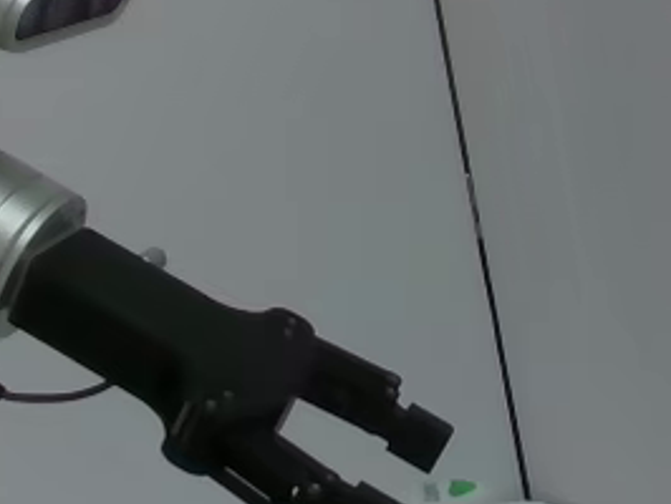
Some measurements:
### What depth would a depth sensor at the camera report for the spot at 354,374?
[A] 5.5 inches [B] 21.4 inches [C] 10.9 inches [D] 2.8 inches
B

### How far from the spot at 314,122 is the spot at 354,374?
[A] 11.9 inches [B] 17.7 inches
B

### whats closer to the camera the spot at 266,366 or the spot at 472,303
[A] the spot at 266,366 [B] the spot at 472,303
A

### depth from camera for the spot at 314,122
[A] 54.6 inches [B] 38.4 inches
B

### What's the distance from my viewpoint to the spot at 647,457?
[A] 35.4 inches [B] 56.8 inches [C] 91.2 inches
A

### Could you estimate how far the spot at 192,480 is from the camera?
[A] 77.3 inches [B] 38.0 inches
B

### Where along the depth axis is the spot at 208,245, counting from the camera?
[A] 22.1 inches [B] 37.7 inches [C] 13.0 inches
B

